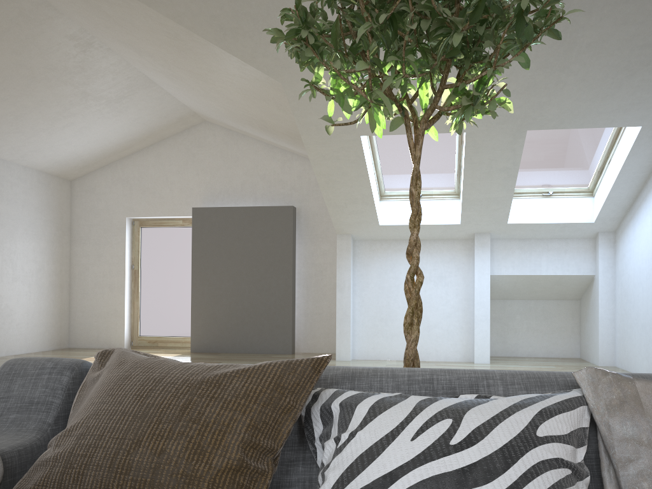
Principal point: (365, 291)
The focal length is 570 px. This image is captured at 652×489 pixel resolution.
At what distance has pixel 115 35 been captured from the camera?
5762mm

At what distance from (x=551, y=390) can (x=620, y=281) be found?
21.4 feet

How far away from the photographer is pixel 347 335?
302 inches

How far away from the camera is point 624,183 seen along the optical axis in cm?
621

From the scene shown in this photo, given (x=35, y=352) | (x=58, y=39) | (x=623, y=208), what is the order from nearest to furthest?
(x=58, y=39), (x=623, y=208), (x=35, y=352)

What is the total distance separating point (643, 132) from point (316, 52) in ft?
16.1

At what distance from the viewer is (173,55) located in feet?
18.4

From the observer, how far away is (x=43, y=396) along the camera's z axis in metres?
1.24

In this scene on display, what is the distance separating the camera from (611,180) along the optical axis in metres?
6.30

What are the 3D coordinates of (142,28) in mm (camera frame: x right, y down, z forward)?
(-2001, -2362, 5075)

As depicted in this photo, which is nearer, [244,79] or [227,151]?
[244,79]

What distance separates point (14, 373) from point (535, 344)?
7779mm

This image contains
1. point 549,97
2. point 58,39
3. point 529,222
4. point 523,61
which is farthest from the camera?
point 529,222

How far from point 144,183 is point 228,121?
1986mm

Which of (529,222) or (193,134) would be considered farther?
(193,134)

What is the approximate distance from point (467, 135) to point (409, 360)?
447cm

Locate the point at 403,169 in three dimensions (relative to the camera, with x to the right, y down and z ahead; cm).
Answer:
(47, -148, 688)

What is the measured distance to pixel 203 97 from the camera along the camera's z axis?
23.7ft

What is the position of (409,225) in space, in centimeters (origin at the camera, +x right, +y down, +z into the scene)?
(13, -19, 162)

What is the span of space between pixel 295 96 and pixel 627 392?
15.7 feet

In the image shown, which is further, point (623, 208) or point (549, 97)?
point (623, 208)

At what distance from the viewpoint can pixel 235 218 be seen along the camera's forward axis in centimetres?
865

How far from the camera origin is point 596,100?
5053 millimetres
